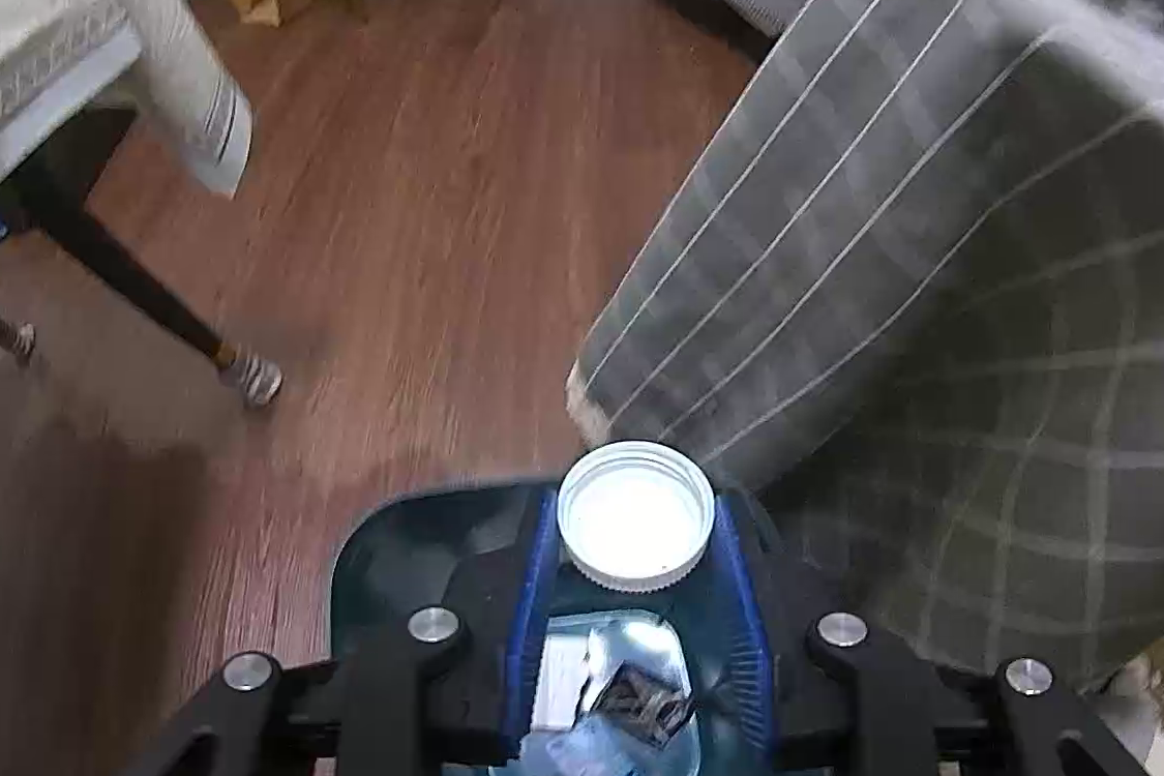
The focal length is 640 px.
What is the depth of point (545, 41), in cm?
109.0
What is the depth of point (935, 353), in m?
0.27
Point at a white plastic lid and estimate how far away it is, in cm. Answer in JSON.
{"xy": [635, 514], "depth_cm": 12.6}
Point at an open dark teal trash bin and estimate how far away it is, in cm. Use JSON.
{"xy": [391, 590], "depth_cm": 33.0}
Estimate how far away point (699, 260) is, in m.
0.33
